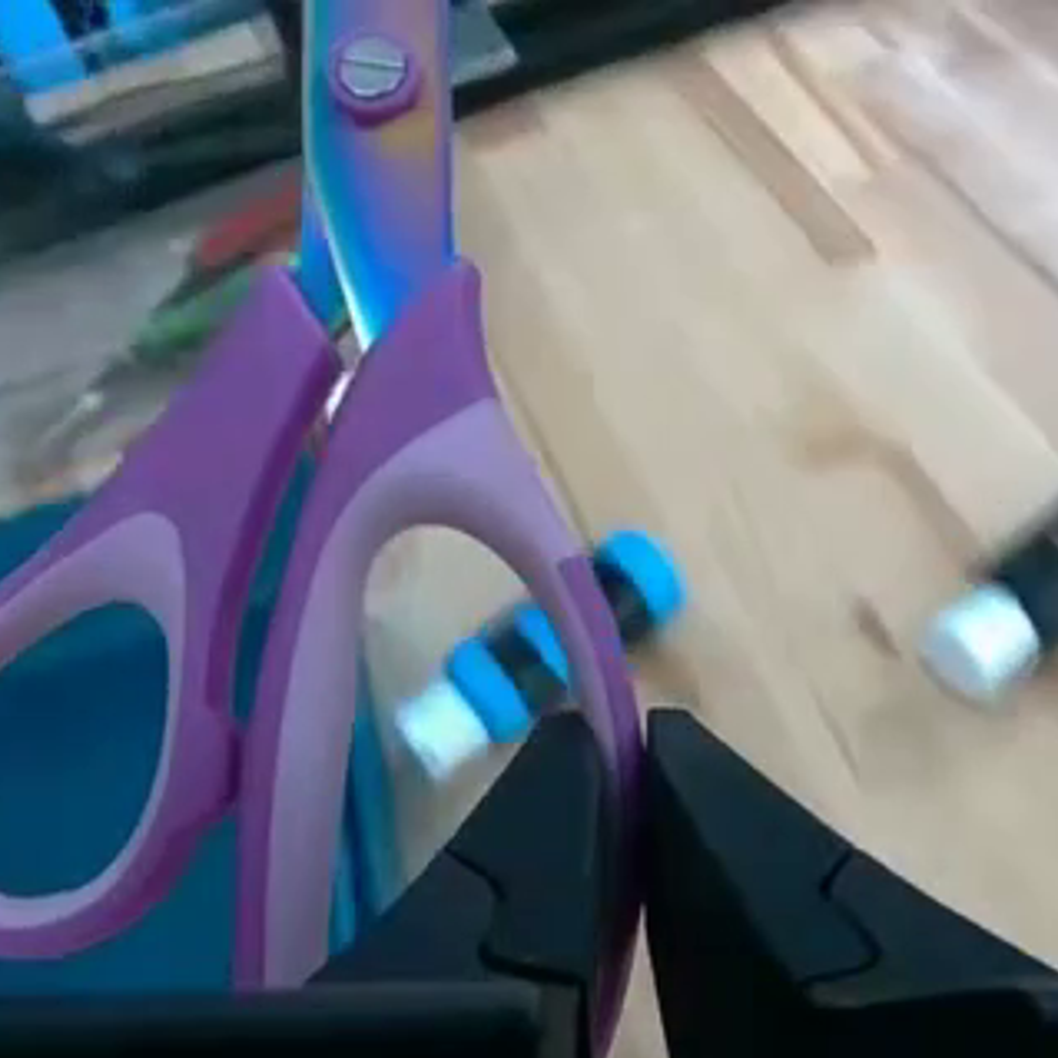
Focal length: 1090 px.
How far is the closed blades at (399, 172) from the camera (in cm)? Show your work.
True span ≈ 1.6 cm
Edge pixels: (306, 172), (452, 172)
Span in the image = 452 - 306 = 146 px
Distance = focal length · true span / span in the image = 1090 · 1.6 / 146 = 11.9 cm
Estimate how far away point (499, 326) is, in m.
0.466
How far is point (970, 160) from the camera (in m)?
0.477
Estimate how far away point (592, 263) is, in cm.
48.1
